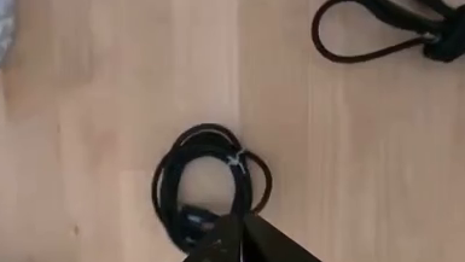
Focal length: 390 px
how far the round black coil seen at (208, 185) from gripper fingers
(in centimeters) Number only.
18.5
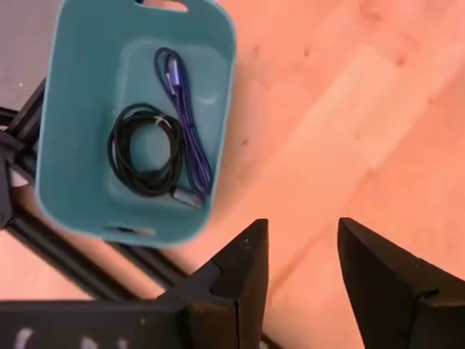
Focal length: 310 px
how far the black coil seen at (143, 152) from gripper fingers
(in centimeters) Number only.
27.9
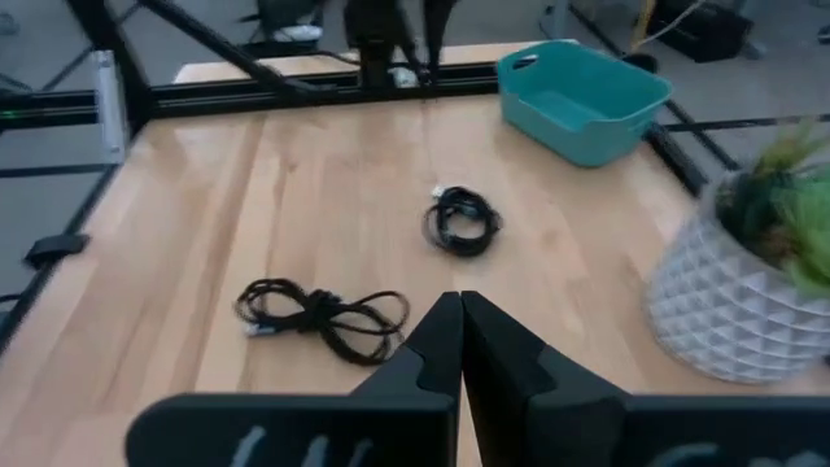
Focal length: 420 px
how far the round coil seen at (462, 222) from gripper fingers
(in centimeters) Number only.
35.7
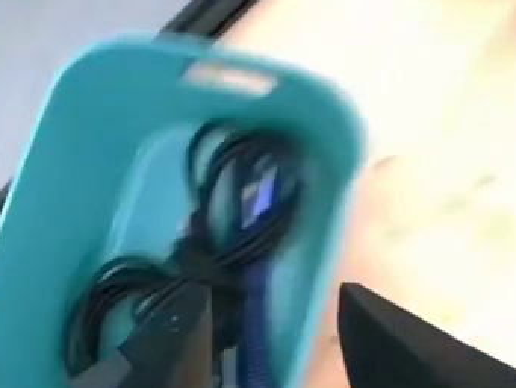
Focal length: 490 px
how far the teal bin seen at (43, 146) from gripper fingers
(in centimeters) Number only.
17.9
